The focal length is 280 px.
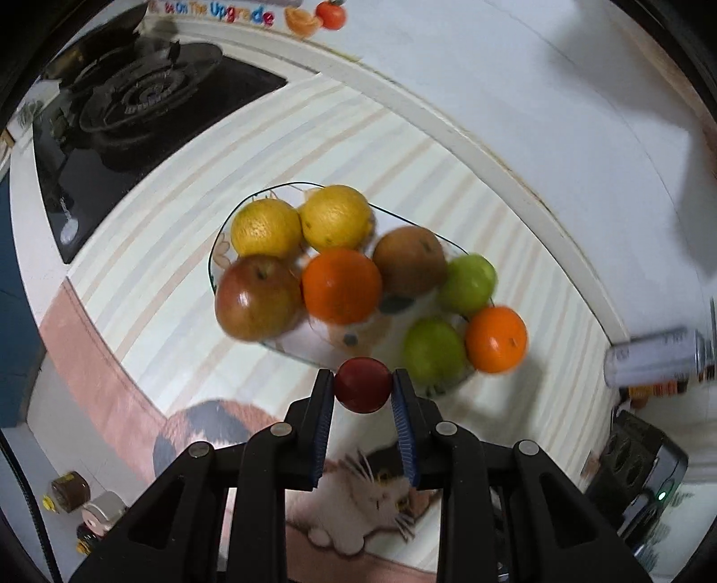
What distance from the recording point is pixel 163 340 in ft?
0.683

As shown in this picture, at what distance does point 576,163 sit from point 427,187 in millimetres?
211

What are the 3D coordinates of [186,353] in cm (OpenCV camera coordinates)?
(-15.9, 4.4, 21.2)

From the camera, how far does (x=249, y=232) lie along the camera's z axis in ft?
0.622

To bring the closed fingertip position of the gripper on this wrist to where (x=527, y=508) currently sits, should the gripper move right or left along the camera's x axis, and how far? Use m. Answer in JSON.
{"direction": "right", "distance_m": 0.038}

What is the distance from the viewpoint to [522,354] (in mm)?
211

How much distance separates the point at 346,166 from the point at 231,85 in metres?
0.251

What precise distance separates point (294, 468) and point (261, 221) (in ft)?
0.577

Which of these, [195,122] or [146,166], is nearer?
[146,166]

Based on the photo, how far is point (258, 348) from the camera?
23.2 centimetres

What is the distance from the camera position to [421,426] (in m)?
0.078

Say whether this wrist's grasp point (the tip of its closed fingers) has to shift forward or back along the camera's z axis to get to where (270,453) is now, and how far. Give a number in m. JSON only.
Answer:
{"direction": "back", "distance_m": 0.068}

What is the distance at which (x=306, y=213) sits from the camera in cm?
21.0

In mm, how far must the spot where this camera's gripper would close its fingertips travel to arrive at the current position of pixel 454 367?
114

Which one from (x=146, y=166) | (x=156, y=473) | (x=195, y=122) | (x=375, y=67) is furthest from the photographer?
(x=375, y=67)

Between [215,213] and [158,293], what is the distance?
0.332 ft

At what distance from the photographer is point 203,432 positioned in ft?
0.657

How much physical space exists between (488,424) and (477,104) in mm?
398

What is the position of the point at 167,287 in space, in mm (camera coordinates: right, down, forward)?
(-187, -17, 219)

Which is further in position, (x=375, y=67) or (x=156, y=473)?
(x=375, y=67)

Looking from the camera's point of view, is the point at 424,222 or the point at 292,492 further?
the point at 424,222

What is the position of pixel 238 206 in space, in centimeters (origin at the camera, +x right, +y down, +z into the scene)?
(-11.3, -9.0, 22.4)

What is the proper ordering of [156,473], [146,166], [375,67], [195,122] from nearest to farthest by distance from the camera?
[156,473] → [146,166] → [195,122] → [375,67]

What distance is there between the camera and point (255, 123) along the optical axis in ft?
0.925

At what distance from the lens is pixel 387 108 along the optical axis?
34.1 centimetres

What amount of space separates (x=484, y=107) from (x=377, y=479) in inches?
17.76

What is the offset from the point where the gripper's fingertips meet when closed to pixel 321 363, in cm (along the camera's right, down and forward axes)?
(-3.2, 1.4, 9.2)
